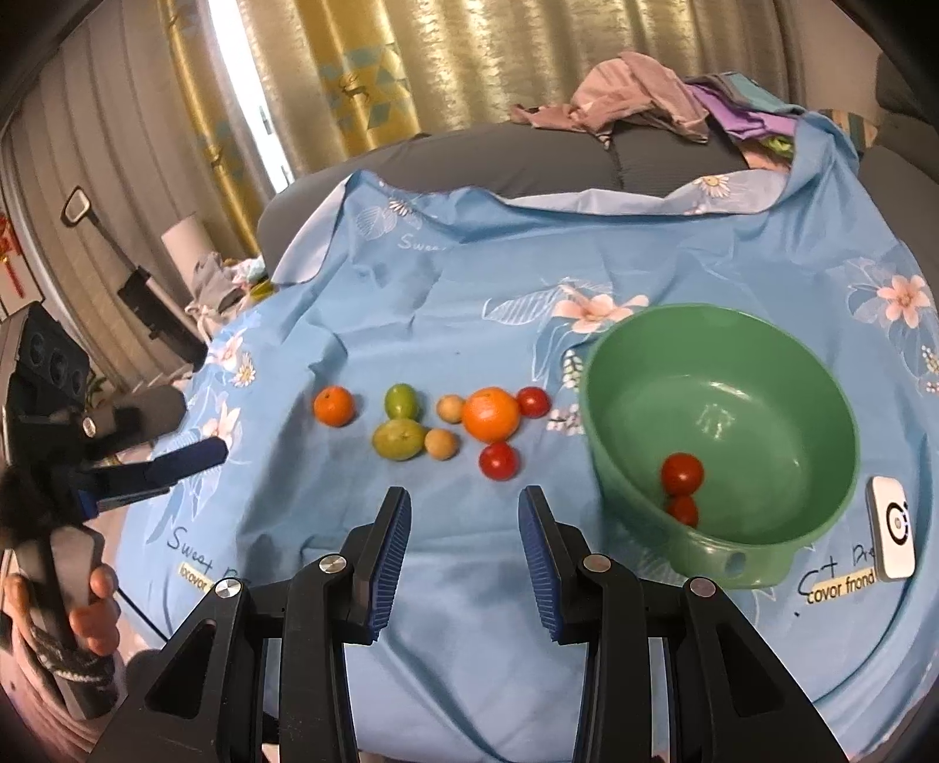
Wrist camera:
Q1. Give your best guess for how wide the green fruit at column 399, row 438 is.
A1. Somewhere near 4.5 cm.

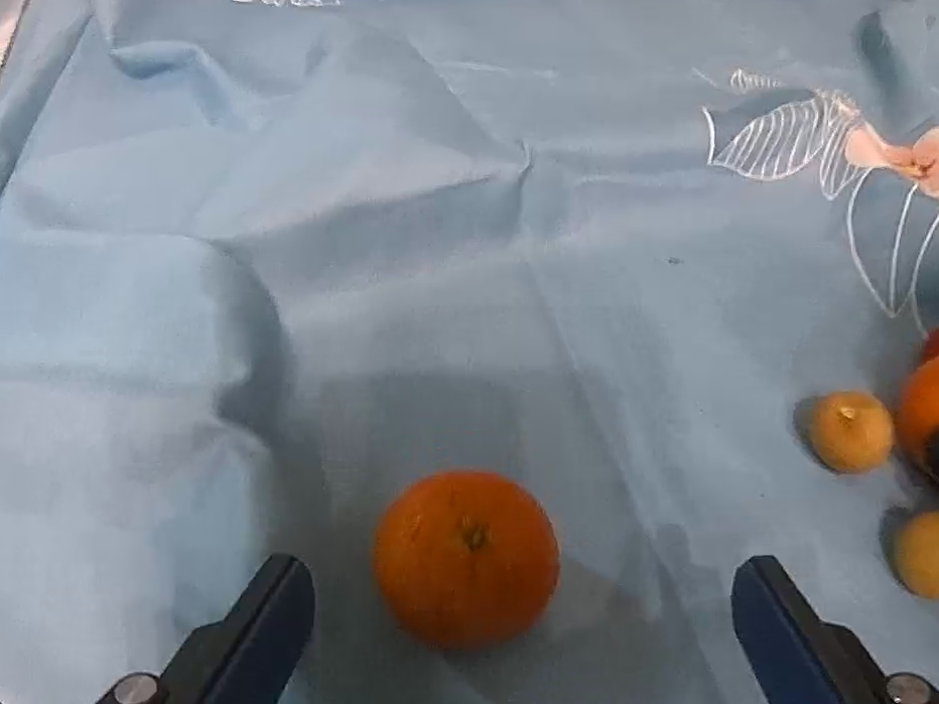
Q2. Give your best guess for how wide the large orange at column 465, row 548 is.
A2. Somewhere near 4.0 cm.

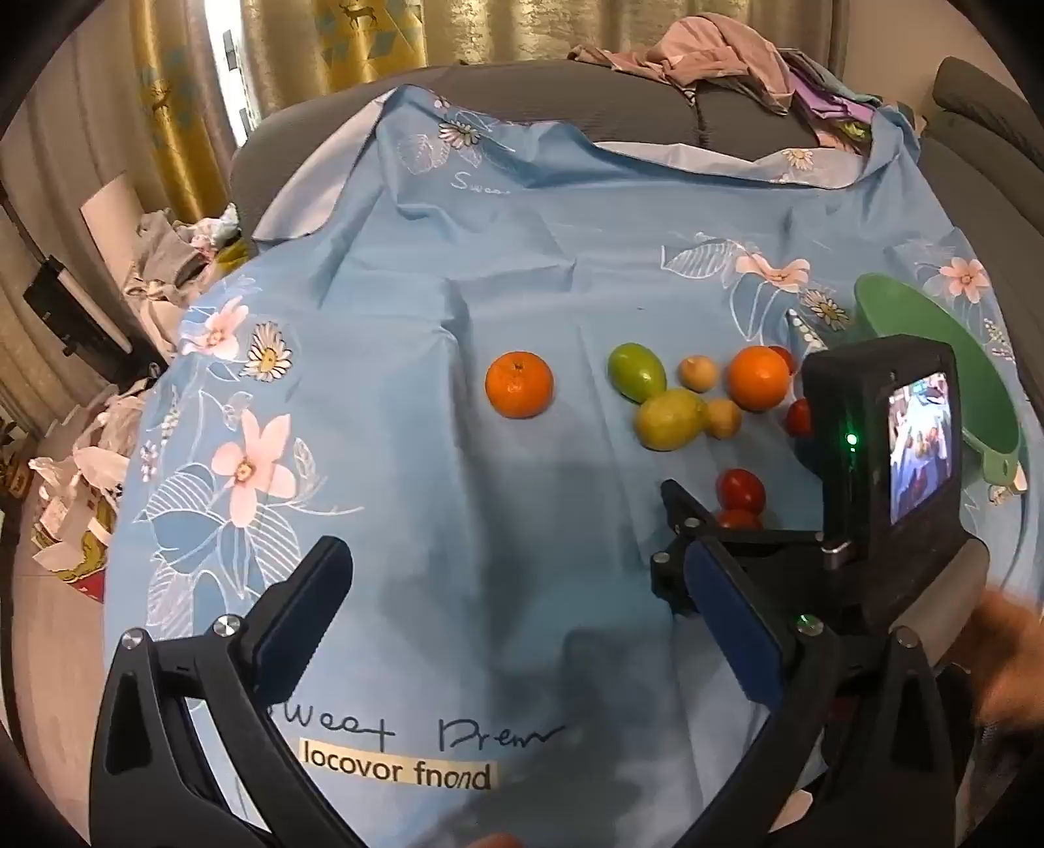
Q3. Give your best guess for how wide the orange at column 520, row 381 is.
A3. Somewhere near 4.1 cm.

